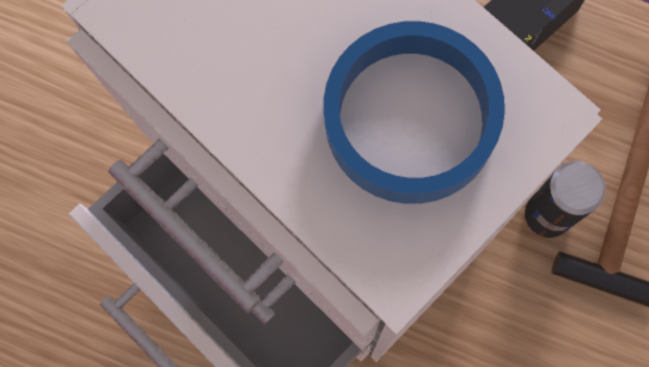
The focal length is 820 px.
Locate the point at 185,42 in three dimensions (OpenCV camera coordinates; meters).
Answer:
(-0.076, -0.077, 0.454)

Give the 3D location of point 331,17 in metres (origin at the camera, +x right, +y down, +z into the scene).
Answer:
(0.004, -0.092, 0.454)

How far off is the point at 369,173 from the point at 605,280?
540 millimetres

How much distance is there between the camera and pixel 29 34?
0.982m

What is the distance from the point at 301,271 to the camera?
1.412ft

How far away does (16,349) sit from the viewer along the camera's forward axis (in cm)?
89.2

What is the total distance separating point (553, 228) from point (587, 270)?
0.062m

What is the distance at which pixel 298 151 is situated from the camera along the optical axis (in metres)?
0.436

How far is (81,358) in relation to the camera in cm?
88.7

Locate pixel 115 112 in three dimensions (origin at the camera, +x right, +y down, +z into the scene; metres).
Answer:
(-0.240, -0.081, 0.954)

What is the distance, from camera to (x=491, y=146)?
0.408 metres

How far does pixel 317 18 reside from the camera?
1.490 feet

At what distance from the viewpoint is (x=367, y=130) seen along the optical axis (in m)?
0.437

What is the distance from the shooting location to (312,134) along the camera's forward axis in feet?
1.437

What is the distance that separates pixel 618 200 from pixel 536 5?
23.1cm

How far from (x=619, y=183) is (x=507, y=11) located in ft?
0.755
